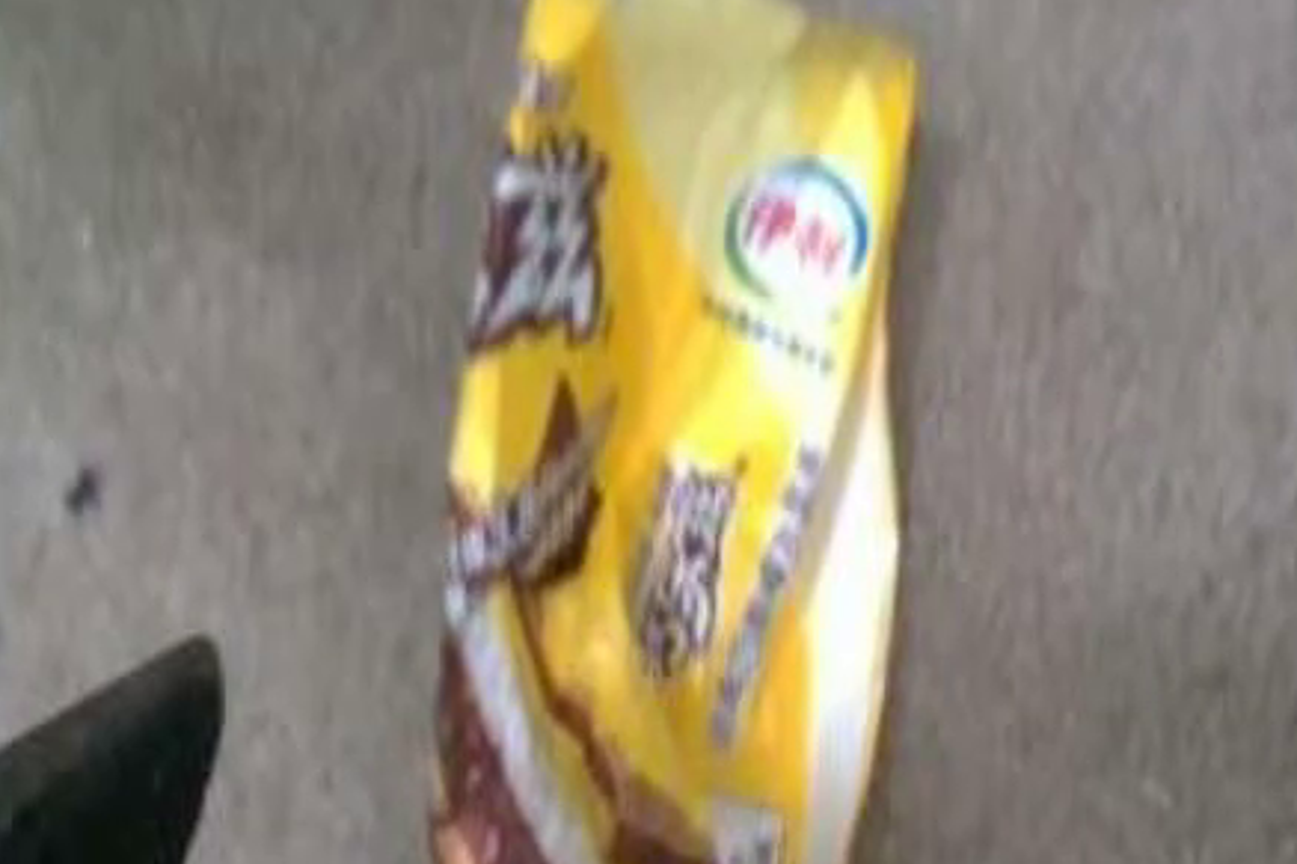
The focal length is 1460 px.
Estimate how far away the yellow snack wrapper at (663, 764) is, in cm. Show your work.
True size ≈ 6.7 cm
Endpoints: (434, 751), (870, 776)
Apparent size = sqrt((870 - 434)^2 + (776 - 751)^2) = 437 px
Depth = focal length * true size / apparent size = 1460 * 6.7 / 437 = 22.4 cm
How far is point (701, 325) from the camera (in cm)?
22.1
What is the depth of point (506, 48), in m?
0.243
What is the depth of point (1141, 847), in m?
0.235
